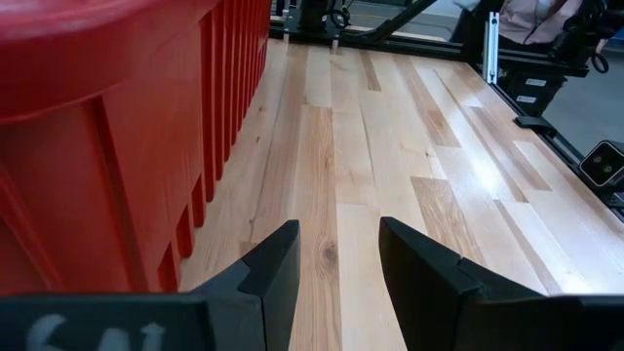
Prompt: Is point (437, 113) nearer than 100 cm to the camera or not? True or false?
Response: true

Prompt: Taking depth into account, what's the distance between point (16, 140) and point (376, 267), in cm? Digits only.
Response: 23.3

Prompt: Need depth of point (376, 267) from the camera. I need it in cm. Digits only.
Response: 25.3

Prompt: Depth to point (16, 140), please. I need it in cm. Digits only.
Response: 6.4

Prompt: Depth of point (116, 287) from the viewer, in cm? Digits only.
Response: 11.5

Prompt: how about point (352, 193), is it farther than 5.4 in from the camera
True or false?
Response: true

